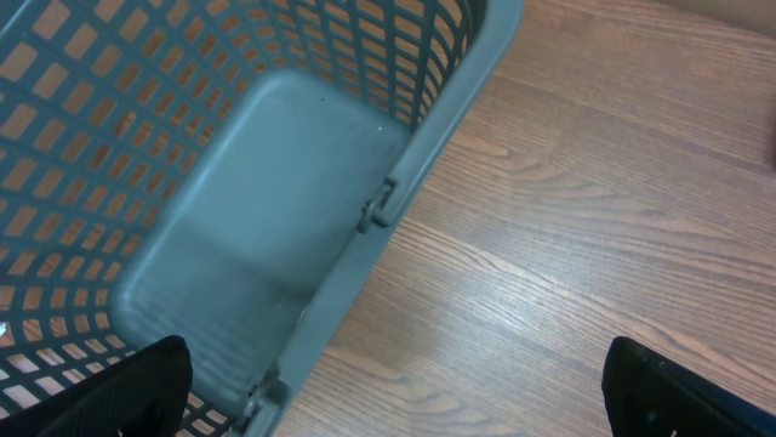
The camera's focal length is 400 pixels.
(1) How far are the pincers' tips from the basket near (227, 129)? A rough figure will do.
Solution: around 44 cm
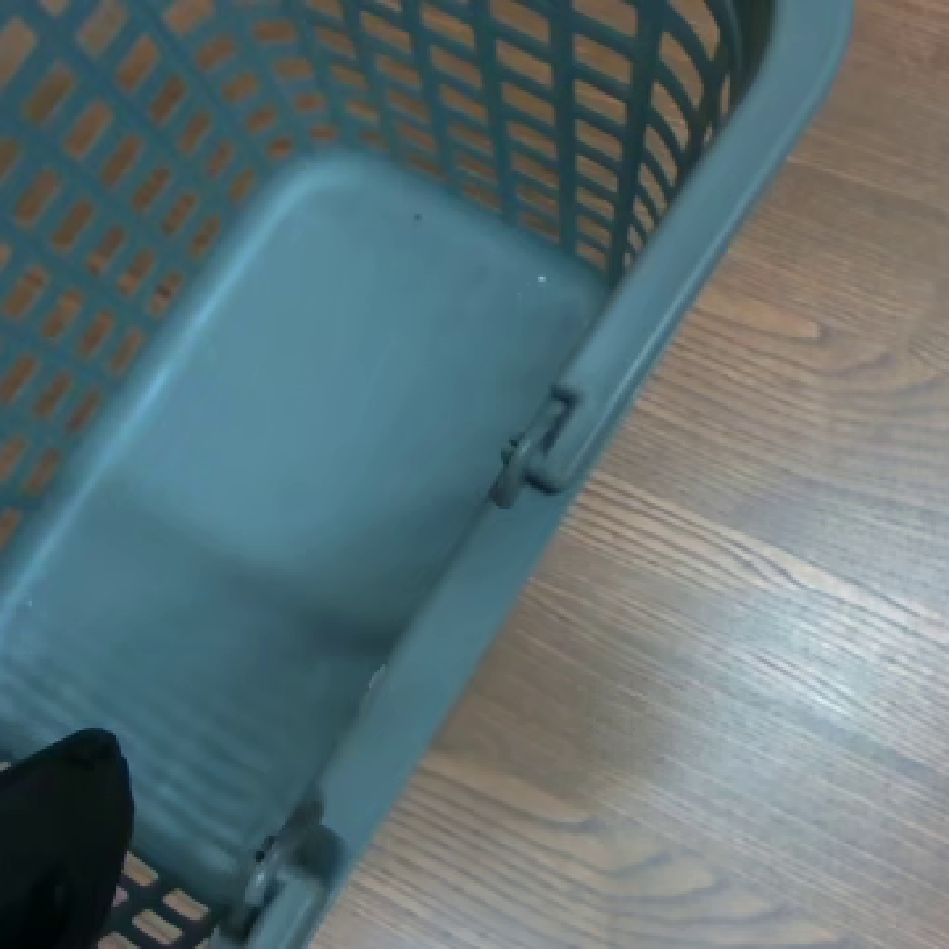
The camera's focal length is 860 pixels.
(2) How far are the pincers' tips from the basket near (209, 278)? A rough figure will do.
Solution: around 44 cm
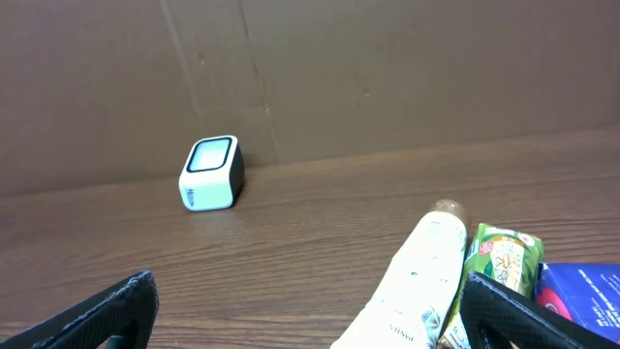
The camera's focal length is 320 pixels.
(3) How far are the pincers' tips from the packet near (507, 251)? A rough figure will do.
Solution: around 24 cm
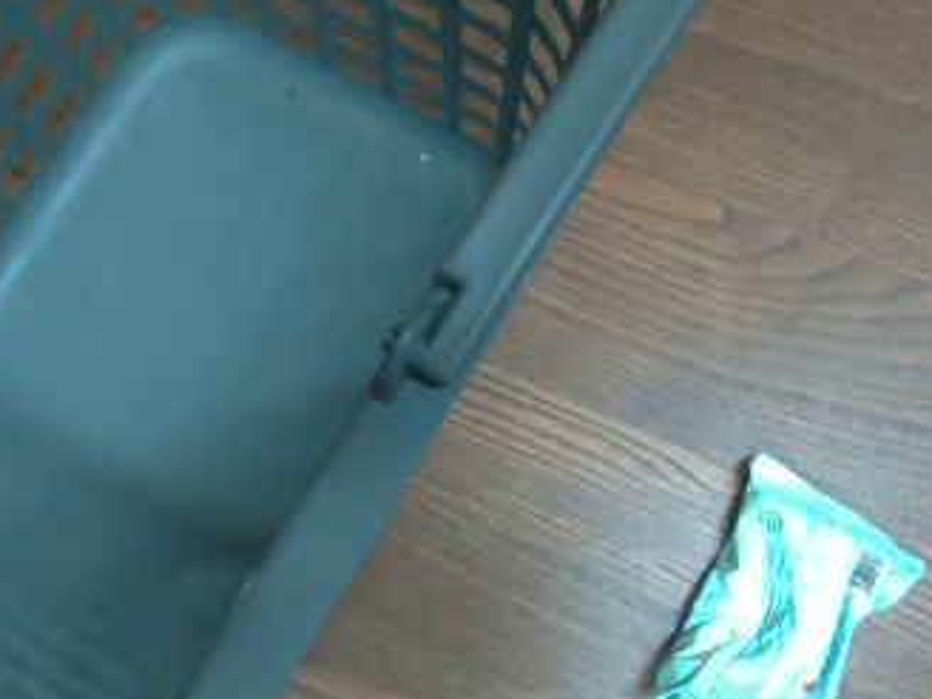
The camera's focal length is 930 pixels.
(4) How far are the pincers' tips from the basket near (66, 157)? A rough figure will do.
Solution: around 44 cm
